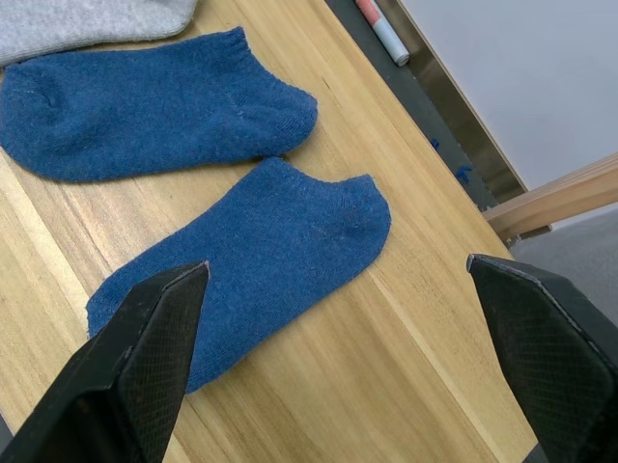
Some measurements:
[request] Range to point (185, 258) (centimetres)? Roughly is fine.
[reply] 20 centimetres
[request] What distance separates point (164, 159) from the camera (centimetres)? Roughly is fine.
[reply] 22 centimetres
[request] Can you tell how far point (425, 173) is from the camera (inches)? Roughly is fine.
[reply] 11 inches
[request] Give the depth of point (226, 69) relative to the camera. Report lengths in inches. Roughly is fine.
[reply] 10 inches
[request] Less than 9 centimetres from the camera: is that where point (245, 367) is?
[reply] no
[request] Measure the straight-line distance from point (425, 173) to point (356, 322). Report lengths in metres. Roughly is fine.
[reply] 0.13 metres
